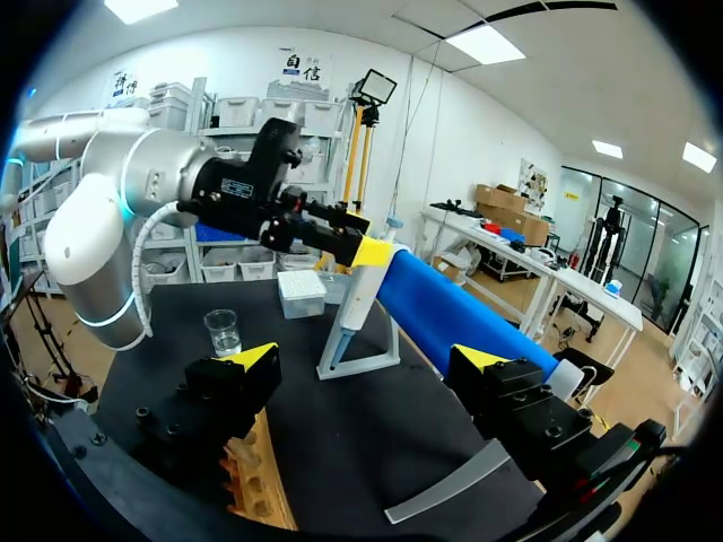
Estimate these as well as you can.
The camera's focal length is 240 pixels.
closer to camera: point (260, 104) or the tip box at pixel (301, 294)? The tip box at pixel (301, 294).
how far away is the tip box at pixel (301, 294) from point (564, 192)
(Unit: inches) Around 240.4 in.
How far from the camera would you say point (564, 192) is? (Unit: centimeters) Around 393.9 cm.
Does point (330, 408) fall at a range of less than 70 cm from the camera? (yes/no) Yes.
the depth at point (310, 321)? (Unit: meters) Around 0.551 m.
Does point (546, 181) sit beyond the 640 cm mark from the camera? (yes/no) No.
